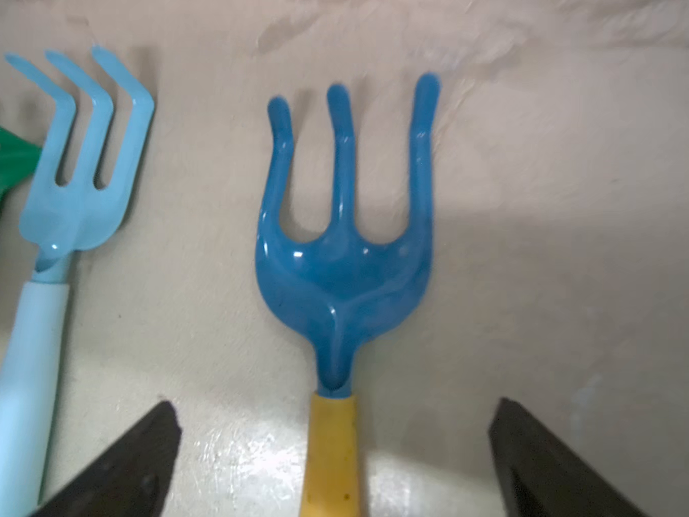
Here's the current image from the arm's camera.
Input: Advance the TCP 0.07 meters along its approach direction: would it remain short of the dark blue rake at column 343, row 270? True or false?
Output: False.
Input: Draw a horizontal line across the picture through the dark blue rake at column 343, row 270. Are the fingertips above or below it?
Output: Below.
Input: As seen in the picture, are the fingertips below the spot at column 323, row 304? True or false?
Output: True.
